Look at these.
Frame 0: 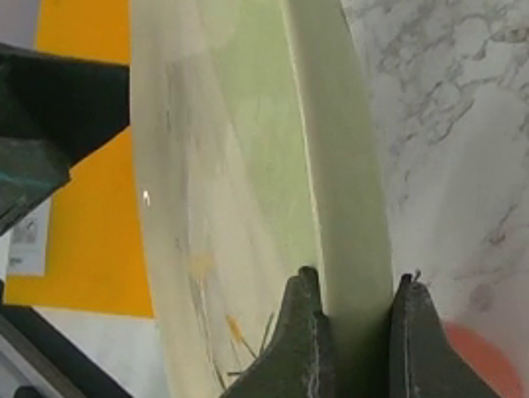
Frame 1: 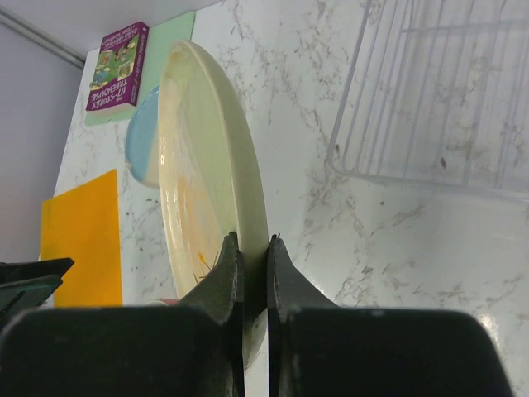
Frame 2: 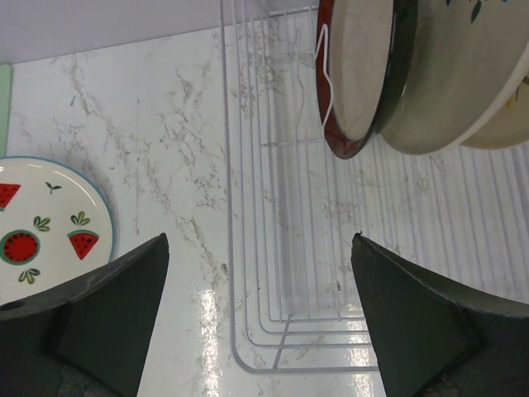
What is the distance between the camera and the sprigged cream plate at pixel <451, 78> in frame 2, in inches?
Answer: 10.0
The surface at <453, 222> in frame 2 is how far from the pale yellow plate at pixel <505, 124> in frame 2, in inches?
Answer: 4.9
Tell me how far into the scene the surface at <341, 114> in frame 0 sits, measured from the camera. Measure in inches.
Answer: 4.8
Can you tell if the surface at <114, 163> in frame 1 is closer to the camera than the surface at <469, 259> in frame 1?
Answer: no
